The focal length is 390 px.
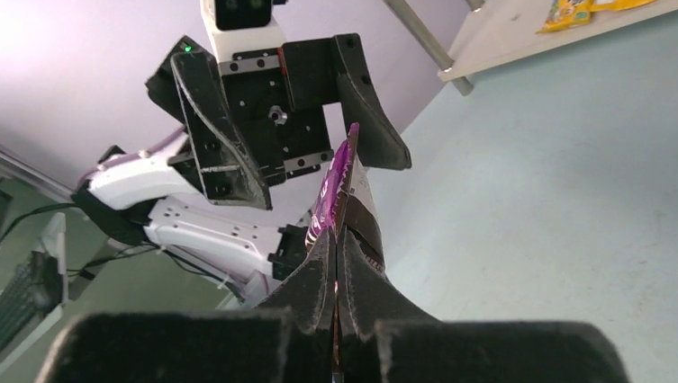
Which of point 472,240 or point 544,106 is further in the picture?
point 544,106

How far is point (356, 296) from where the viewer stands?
0.082 metres

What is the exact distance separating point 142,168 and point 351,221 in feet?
1.279

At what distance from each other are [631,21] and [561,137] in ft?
0.501

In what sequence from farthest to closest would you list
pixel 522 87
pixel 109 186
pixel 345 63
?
pixel 522 87, pixel 109 186, pixel 345 63

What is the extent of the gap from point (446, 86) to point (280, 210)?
0.455 metres

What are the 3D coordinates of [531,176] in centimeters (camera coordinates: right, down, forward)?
(25.3, -1.9, 50.7)

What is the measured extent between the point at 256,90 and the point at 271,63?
23 millimetres

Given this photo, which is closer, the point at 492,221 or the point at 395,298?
the point at 395,298

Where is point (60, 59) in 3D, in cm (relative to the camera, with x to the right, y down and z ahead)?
(-47.8, -22.7, 66.2)

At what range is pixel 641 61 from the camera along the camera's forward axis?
0.481m

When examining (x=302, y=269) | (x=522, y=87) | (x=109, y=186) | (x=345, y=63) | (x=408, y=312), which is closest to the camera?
(x=408, y=312)

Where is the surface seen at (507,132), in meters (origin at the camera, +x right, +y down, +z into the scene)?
(0.256, -0.090, 0.587)

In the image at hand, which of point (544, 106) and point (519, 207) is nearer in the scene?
point (519, 207)

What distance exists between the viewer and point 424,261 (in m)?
0.562

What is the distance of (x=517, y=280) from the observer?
0.440m

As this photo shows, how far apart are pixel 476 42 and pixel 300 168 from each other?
1.708ft

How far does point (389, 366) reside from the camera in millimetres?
32

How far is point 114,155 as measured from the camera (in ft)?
1.741

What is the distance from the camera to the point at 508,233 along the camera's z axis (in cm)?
48.4

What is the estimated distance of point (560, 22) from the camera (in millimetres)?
515

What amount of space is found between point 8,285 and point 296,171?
897 mm

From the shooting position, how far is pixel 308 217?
2.969ft
